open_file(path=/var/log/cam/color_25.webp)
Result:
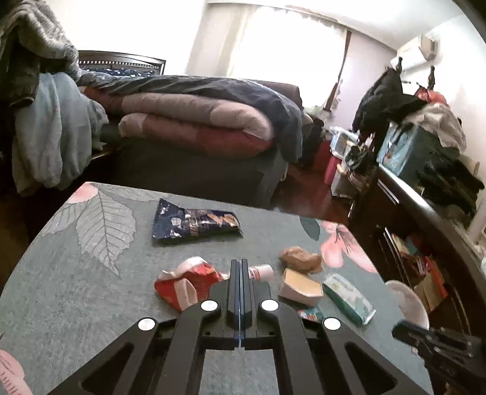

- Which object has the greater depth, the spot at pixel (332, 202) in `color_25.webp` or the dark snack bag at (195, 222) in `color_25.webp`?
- The spot at pixel (332, 202) in `color_25.webp`
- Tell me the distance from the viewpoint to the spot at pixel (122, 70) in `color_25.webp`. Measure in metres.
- 1.50 meters
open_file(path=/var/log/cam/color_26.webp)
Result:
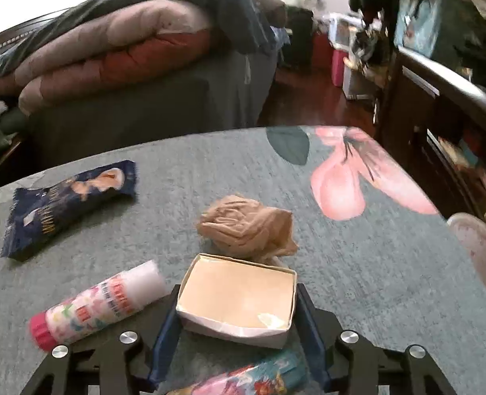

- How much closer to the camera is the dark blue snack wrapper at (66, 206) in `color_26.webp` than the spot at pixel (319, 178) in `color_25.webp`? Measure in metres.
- 2.42 meters
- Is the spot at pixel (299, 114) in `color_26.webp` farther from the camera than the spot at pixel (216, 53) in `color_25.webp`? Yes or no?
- No
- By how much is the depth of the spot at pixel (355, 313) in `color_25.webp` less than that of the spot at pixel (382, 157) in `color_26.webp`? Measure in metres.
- 0.04 meters
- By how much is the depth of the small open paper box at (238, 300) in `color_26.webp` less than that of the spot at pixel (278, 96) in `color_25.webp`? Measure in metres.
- 0.42 meters
